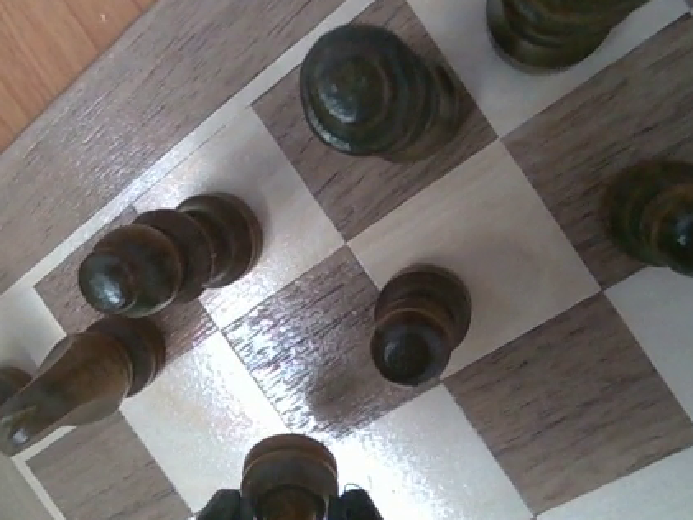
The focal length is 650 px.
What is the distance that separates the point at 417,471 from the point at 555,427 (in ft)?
0.085

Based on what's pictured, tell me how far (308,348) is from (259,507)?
34 mm

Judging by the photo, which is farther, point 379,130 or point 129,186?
point 129,186

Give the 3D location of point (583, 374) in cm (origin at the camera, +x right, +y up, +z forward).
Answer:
(3.9, -1.9, 11.0)

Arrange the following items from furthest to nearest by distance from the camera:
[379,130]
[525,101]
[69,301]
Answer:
[69,301] → [525,101] → [379,130]

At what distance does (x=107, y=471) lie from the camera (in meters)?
0.135

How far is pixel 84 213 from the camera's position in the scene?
0.408ft

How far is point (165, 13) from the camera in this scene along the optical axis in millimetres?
114

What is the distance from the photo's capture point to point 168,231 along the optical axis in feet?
0.300

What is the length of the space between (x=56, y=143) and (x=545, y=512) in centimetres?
11.5

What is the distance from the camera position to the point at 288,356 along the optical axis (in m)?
0.121

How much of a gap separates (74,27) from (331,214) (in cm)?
8.0

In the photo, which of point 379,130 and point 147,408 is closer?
point 379,130

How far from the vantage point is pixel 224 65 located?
0.113 m

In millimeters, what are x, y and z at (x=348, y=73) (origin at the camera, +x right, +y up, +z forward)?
(0, 18, 63)

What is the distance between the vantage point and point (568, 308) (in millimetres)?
109

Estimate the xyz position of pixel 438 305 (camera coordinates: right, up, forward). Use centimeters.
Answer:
(1.4, -0.7, 9.9)

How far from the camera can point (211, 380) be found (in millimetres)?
125

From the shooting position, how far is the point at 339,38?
6.5 centimetres

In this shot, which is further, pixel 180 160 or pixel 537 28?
pixel 180 160

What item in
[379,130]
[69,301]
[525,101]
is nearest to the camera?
[379,130]

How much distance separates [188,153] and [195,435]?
0.185ft

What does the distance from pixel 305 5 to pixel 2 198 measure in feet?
0.239
